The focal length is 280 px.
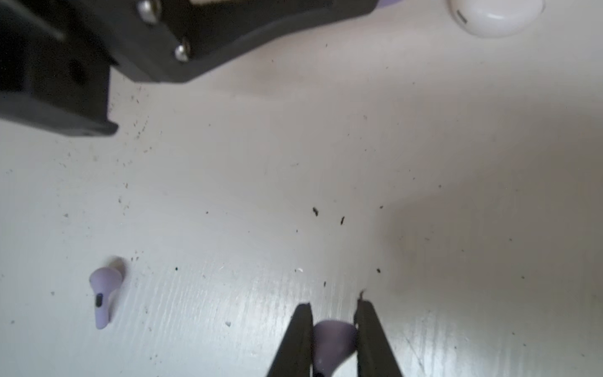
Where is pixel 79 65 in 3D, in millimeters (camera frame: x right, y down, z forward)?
(-57, -30, 77)

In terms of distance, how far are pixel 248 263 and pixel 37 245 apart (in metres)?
0.14

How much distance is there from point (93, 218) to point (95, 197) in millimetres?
13

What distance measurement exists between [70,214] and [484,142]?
0.26 meters

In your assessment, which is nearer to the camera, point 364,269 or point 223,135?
point 364,269

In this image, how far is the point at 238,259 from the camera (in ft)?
0.57

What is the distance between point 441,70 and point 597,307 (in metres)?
0.14

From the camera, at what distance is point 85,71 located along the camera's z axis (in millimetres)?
80

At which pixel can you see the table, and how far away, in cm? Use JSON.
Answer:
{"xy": [487, 219], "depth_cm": 14.3}

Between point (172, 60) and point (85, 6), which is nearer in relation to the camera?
point (85, 6)

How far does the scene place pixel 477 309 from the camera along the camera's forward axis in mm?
143

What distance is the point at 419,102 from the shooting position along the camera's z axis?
153 millimetres

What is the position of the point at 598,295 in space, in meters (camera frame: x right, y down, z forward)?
(0.149, 0.051, 0.130)

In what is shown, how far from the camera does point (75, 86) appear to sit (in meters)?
0.08

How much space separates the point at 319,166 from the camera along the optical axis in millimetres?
165

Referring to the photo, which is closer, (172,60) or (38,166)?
(172,60)

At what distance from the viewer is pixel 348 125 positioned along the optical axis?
0.531ft

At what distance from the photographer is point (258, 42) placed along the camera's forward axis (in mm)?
95
